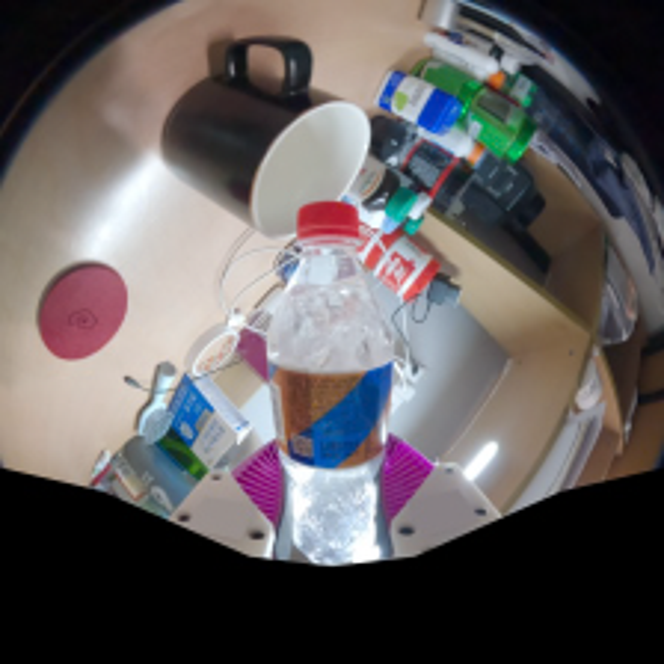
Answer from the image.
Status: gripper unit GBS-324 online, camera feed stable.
Question: Which one is deeper in the image, the spot at pixel (232, 125) or point (392, 117)?
Answer: point (392, 117)

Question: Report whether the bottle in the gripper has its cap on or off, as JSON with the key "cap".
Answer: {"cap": "on"}

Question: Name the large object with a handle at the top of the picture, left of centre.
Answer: a black mug

Question: For this image, is the spot at pixel (312, 161) less than 0.1 m away from the camera? (yes/no)
Answer: no

Question: I'm wondering how far the spot at pixel (232, 125) is from point (487, 294). Give it in metres. Number only.
Answer: 0.49

Question: how far away is point (401, 289) from the camera in this shot
Give it in metres. Number only.
Answer: 0.45

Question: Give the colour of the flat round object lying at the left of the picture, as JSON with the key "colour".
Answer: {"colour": "dark red"}

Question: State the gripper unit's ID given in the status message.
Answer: GBS-324

